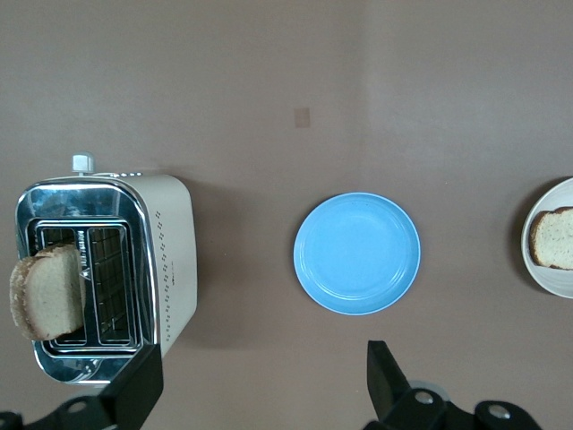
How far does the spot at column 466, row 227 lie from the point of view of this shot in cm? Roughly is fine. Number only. 56
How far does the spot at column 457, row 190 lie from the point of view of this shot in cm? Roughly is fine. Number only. 55
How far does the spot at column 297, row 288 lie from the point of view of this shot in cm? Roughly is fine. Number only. 58
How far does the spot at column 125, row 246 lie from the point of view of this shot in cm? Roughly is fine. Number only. 39
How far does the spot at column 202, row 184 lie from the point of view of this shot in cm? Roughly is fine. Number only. 55
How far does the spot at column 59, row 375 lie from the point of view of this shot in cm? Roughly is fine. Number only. 41
